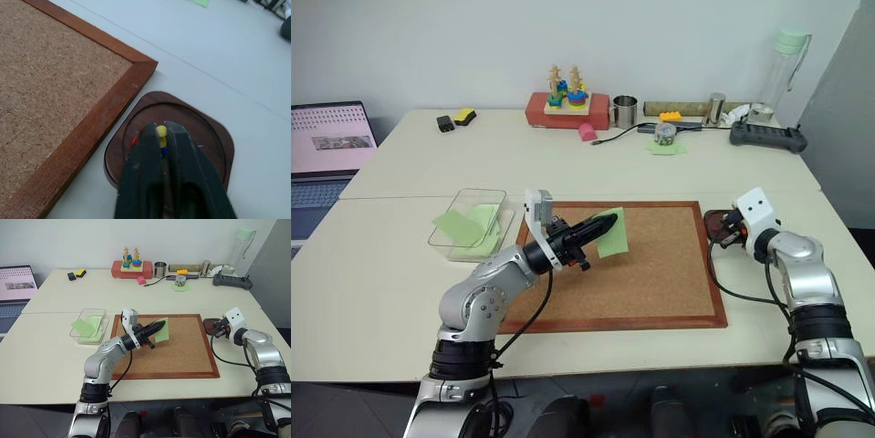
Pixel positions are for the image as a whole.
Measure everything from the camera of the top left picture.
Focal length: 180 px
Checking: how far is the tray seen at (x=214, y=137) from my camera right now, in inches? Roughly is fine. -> 6 inches.
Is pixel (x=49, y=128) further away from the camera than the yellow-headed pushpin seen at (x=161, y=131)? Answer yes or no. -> Yes.
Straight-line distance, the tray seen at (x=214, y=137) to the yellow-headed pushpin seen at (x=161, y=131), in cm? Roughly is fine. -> 8 centimetres.
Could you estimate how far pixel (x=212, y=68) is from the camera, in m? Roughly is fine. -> 0.23 metres.
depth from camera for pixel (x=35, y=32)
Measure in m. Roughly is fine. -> 0.16 metres.
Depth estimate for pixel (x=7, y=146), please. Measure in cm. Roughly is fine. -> 11 centimetres.
